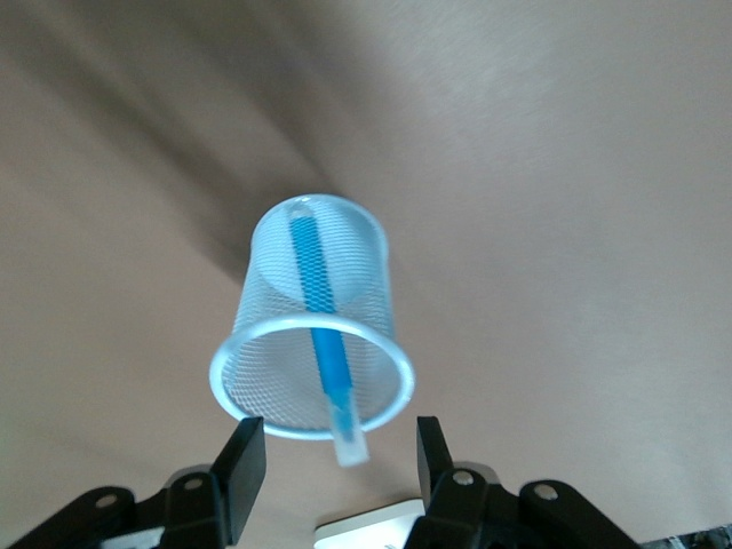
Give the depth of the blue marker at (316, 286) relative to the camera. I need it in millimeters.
178
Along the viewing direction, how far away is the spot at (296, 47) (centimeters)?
18.9
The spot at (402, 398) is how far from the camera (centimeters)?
19.7
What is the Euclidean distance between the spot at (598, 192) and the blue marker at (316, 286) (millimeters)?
165
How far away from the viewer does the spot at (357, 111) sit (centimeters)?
20.7
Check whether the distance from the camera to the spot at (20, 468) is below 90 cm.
Yep.
